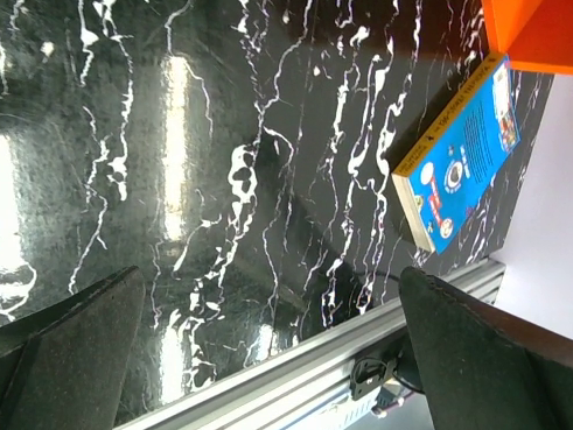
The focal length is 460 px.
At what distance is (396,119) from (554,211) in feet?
1.431

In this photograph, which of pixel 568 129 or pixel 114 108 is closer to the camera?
pixel 114 108

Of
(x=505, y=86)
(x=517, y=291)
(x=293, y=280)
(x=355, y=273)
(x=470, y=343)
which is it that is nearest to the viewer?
(x=470, y=343)

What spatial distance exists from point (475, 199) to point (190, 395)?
1.282ft

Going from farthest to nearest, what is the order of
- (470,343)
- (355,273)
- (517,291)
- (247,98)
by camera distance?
(517,291) > (355,273) > (247,98) > (470,343)

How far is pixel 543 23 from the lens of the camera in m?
0.511

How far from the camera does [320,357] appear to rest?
1.599 feet

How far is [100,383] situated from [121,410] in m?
0.249

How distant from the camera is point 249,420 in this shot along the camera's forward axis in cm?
43.5

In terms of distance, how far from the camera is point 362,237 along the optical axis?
18.24 inches

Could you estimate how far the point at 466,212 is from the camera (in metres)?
0.541

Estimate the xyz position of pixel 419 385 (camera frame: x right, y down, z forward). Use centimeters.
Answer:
(16.5, 21.2, 56.6)

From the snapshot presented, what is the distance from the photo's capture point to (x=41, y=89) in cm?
22.2

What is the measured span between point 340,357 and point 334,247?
5.98 inches

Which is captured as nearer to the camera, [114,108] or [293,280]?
[114,108]

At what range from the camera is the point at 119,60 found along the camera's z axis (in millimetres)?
243

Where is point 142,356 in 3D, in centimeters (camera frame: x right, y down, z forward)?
(-10.2, 10.1, 32.1)

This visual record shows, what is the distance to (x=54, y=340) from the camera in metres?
0.087

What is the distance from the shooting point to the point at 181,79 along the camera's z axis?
0.271m

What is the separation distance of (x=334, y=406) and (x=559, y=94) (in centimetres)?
55.4

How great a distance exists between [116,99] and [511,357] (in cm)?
23.3

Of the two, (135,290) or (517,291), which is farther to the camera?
(517,291)

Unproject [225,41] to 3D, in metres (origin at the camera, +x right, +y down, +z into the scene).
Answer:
(-0.038, -0.109, 0.283)
